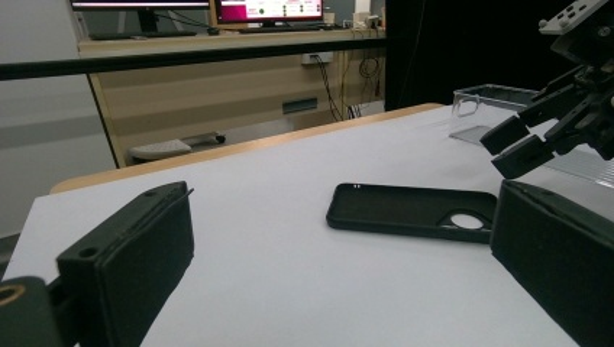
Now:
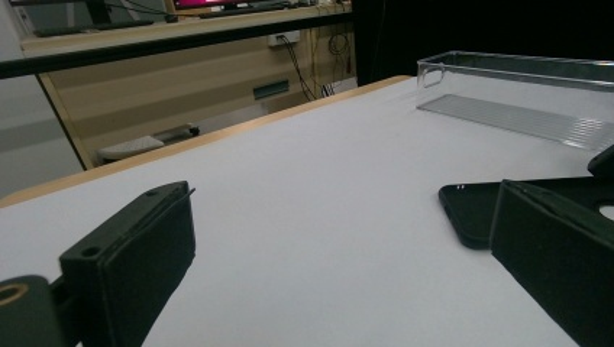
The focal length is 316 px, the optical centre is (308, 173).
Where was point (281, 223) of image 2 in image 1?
[315, 232]
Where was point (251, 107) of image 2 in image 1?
[278, 121]
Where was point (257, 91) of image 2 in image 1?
[286, 106]
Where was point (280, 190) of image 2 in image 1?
[313, 201]
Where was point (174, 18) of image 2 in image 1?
[216, 31]
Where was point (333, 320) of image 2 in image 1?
[364, 327]
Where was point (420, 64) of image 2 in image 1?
[456, 94]
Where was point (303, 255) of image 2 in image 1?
[336, 264]
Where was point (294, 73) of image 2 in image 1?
[324, 91]
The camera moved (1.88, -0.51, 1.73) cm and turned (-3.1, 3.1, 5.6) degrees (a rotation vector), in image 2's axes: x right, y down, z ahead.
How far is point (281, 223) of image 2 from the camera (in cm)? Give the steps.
In image 1: (315, 232)
Lens distortion: small
With the camera's turn undone = (315, 232) rotated by (3.1, -3.1, -5.6) degrees = (303, 214)
Shift in x = 303 − 281 = 22 px
Pixels from centre = 303 − 308 = -5 px
Depth = (focal length × move right − pixels from centre × move ahead) ÷ shift = (316 × 1.88 − (-5) × 1.73) ÷ 22 = (594.08 − (-8.65)) ÷ 22 = 602.73 ÷ 22 = 27.4 cm
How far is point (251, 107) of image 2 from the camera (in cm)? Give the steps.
In image 1: (278, 121)
Lens distortion: small
With the camera's turn undone = (278, 121) rotated by (3.1, -3.1, -5.6) degrees = (254, 107)
Shift in x = 254 − 251 = 3 px, too small to triangulate
Depth ≈ 164.2 cm
